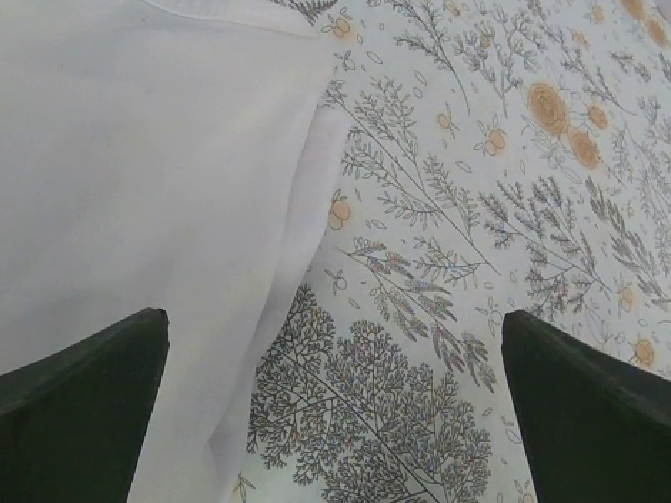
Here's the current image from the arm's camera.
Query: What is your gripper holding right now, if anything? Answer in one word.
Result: Nothing
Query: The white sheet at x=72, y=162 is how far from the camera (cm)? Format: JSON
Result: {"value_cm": 19.4}
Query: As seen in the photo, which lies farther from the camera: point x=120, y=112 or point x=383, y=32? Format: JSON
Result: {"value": "point x=383, y=32"}
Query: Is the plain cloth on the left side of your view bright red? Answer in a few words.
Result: No, it's white.
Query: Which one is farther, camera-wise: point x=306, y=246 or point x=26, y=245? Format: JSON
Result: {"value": "point x=306, y=246"}
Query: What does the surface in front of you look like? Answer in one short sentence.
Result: It is a pale surface printed with dark leafy sprigs and orange-tan round shapes.
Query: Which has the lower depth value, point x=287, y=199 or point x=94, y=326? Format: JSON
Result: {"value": "point x=94, y=326"}
